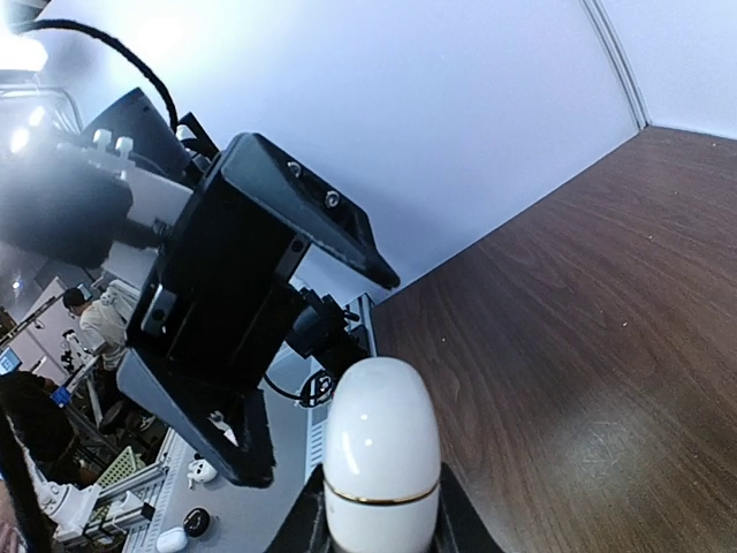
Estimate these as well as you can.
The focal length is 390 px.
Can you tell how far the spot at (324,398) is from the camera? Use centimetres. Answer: 56.8 centimetres
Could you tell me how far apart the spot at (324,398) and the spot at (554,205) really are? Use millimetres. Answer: 500 millimetres
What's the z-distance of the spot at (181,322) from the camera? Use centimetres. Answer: 15.3 centimetres
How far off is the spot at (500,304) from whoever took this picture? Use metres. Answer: 0.514 metres
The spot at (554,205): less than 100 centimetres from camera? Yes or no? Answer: yes
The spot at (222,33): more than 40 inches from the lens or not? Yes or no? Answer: no
